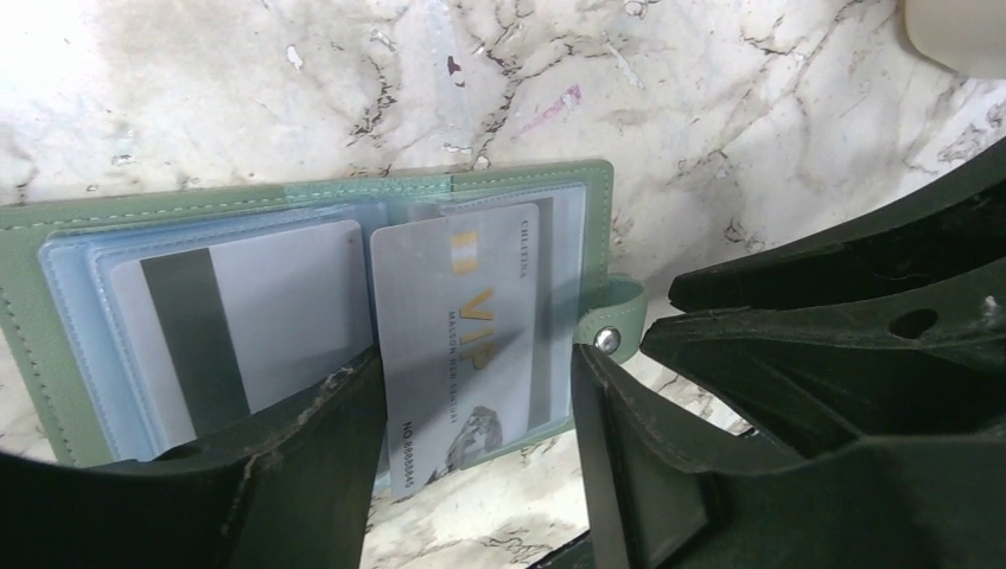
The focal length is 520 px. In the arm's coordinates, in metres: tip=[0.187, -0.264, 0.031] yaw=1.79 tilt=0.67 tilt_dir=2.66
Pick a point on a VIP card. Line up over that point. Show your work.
VIP card: at (463, 296)
Spot straight below the gripper: (471, 343)
Error right in the image ≈ -0.003 m
Error up in the image ≈ 0.016 m
Image right, in the arm's axes = (cos(yaw), sin(yaw)) = (cos(1.79), sin(1.79)) = (-0.217, 0.976)
Image up, in the arm's axes = (-sin(yaw), cos(yaw)) = (-0.976, -0.217)
Move = error right × image right + error up × image up = -0.003 × (-0.217, 0.976) + 0.016 × (-0.976, -0.217) = (-0.015, -0.006) m
Goal = tip + move = (0.187, -0.264) + (-0.015, -0.006) = (0.172, -0.270) m
Distance to move = √((-0.015)² + (-0.006)²) = 0.016 m
Lined up before the move (within 0.02 m)? 0.016 < 0.02, so yes
